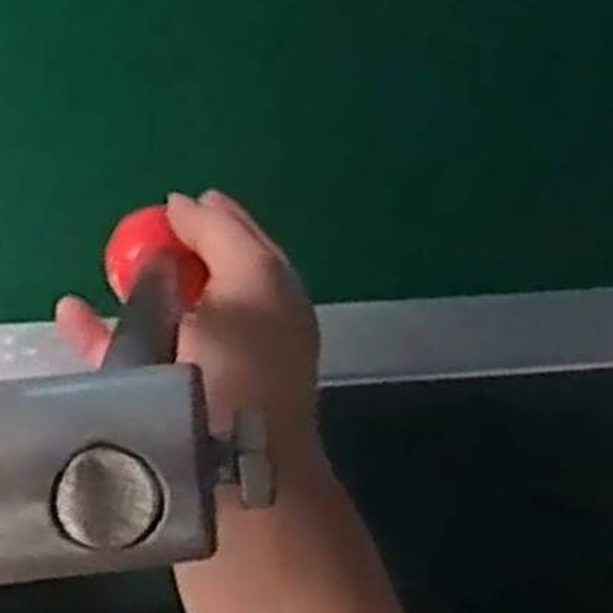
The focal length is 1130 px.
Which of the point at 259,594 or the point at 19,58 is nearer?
the point at 259,594

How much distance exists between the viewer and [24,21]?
0.664m

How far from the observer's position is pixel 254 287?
0.304 metres

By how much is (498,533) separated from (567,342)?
3.65 inches

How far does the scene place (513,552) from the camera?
47.5 centimetres

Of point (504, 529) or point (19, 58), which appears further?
point (19, 58)

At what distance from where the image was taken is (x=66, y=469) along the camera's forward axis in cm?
14.1

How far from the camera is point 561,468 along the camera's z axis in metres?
0.469

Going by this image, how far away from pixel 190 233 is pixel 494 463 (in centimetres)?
21.5

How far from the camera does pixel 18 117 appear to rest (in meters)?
0.647

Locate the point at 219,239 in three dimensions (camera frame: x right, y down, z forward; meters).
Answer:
(-0.025, -0.019, 0.322)

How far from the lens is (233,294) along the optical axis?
11.90 inches

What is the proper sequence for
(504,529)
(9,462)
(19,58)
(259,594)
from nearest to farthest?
1. (9,462)
2. (259,594)
3. (504,529)
4. (19,58)

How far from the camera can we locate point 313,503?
28.6 cm

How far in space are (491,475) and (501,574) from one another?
42 mm

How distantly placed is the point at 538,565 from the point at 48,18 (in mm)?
418

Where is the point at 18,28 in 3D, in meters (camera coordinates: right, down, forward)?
(-0.168, -0.162, 0.662)

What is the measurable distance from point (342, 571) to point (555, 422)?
218 millimetres

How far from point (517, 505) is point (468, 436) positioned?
1.45 inches

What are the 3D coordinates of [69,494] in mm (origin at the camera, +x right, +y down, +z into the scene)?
(-29, 23, 141)

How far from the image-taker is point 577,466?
0.464 metres

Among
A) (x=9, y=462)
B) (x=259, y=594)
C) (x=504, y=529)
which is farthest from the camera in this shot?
(x=504, y=529)
